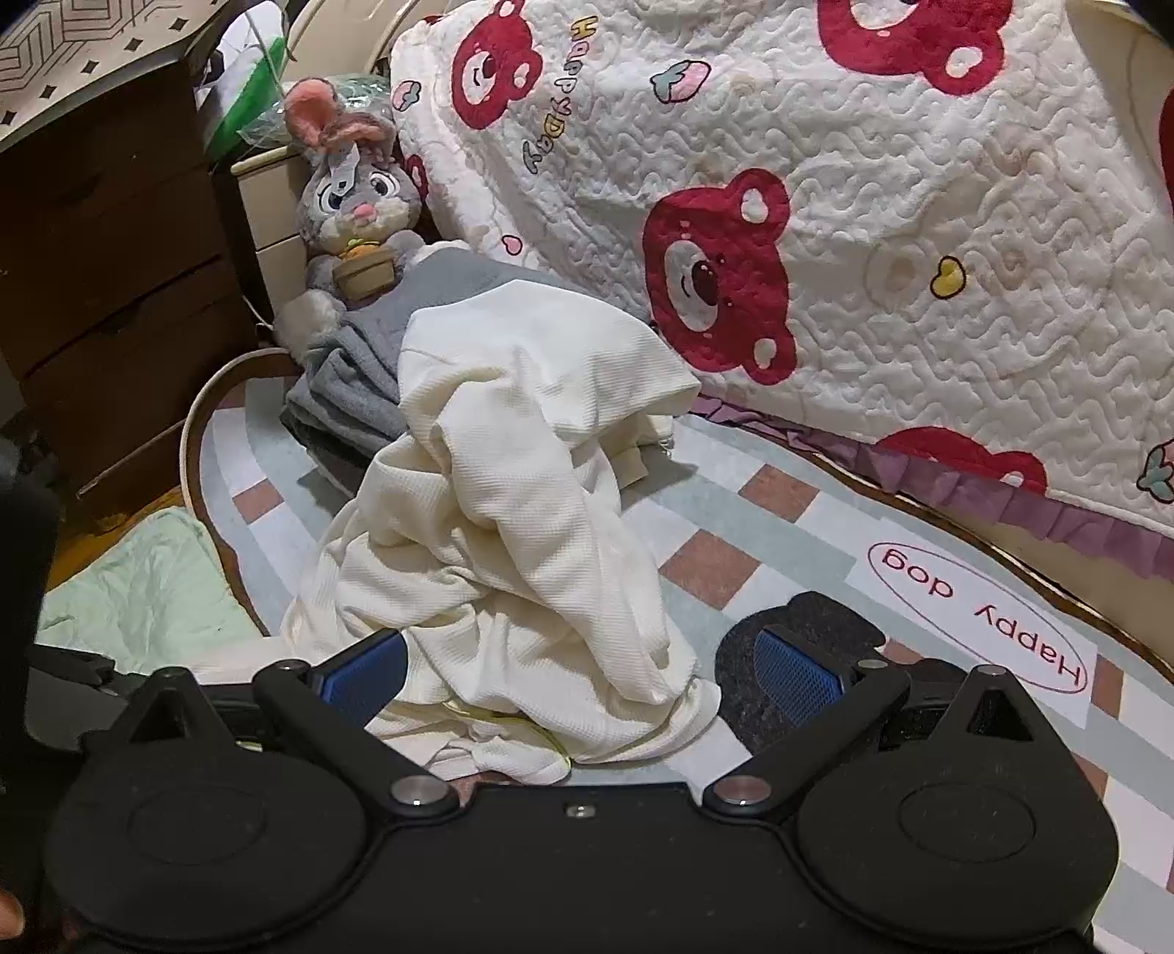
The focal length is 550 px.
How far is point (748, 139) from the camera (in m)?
0.443
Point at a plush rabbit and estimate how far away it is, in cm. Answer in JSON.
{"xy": [360, 203], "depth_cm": 69.4}
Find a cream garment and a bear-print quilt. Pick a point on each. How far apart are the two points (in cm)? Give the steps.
Cream garment: pixel (483, 538), depth ≈ 35.5 cm
Bear-print quilt: pixel (894, 223), depth ≈ 38.5 cm
Gap in the image plane ≈ 44.4 cm
Depth gap = 38.5 − 35.5 = 3.0 cm
Distance = √(gap in the image plane² + depth gap²) = √(44.4² + 3.0²) = 44.5 cm
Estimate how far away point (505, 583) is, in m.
0.352
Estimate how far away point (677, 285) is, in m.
0.610
